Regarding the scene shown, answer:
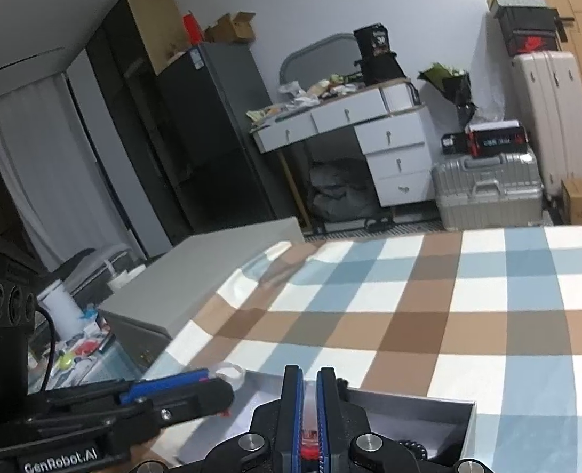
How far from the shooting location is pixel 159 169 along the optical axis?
2549 mm

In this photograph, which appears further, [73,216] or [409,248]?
[73,216]

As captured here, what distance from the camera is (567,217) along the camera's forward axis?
1.000 m

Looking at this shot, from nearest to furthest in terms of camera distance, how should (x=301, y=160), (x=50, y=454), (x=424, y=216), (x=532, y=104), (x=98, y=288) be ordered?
(x=50, y=454)
(x=532, y=104)
(x=98, y=288)
(x=424, y=216)
(x=301, y=160)

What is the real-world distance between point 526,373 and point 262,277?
426 mm

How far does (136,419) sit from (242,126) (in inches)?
79.51

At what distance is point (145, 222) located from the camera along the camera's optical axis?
9.646ft

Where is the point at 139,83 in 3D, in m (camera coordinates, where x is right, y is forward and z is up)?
(-1.192, 2.219, 1.252)

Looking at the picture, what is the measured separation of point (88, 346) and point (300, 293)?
788 millimetres

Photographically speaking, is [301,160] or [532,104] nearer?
[532,104]

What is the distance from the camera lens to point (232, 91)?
6.306ft

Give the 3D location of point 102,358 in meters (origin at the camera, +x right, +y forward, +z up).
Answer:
(-0.522, 0.747, -0.307)

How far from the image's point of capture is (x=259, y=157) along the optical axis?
2.030m

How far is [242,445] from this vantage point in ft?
0.228

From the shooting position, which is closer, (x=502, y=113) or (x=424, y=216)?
(x=502, y=113)

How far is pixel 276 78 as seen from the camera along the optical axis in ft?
7.039

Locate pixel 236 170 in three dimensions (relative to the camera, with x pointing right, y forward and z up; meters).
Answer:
(-0.351, 2.067, 0.429)

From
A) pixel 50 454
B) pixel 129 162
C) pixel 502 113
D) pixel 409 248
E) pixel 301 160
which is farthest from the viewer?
pixel 129 162

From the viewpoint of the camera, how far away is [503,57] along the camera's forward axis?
4.512ft

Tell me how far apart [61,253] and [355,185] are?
2744 mm

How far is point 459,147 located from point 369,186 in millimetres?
673

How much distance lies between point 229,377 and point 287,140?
5.812 ft

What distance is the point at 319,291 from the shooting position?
1.503ft
